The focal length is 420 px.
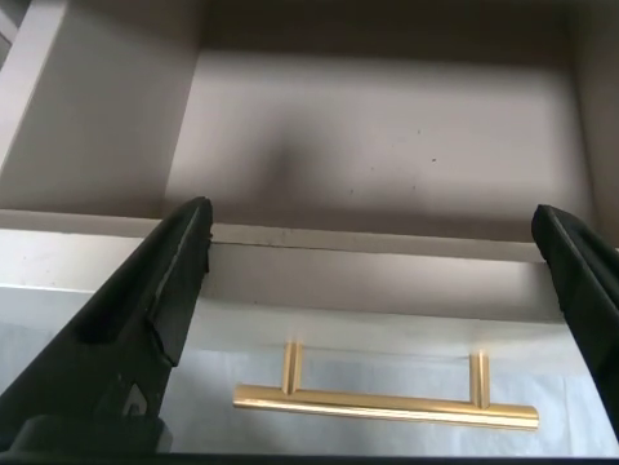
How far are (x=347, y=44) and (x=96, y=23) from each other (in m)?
0.176

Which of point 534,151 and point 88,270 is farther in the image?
point 534,151

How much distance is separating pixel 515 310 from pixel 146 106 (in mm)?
228

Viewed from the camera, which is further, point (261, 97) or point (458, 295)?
point (261, 97)

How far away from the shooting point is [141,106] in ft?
0.820

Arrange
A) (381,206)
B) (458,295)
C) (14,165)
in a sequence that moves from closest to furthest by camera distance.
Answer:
(458,295), (14,165), (381,206)

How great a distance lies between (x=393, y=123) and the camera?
0.974ft

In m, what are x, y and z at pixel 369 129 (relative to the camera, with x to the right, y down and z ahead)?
(0.043, -0.072, 0.294)

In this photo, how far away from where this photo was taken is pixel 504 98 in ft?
0.953

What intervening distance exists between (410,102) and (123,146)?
192mm

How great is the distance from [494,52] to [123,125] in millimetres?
259

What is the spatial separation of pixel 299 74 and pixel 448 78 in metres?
0.109

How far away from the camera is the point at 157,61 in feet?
0.867

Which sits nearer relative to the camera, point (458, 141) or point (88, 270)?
point (88, 270)

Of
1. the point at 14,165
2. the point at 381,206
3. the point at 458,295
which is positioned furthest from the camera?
the point at 381,206

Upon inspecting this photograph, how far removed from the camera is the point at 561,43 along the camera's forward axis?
30.1cm

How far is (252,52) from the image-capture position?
318 mm

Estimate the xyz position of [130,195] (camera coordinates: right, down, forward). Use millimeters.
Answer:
(-99, -20, 243)

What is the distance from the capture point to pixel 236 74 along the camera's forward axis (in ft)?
1.018

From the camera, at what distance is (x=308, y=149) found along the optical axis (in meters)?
0.289

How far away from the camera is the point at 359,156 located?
0.285 metres

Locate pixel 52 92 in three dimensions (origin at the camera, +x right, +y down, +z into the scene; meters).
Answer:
(-0.105, -0.058, 0.182)

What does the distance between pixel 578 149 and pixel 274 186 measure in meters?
0.209
